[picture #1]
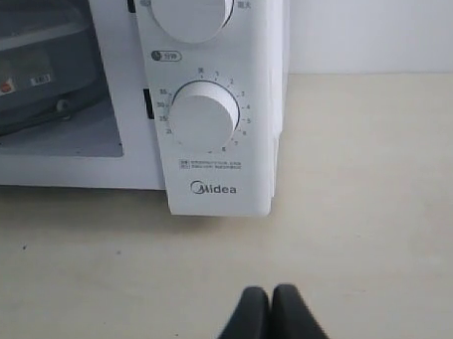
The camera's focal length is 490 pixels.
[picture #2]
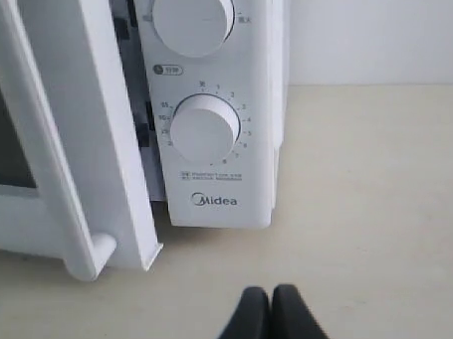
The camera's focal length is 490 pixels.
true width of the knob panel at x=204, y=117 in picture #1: 4.5 cm.
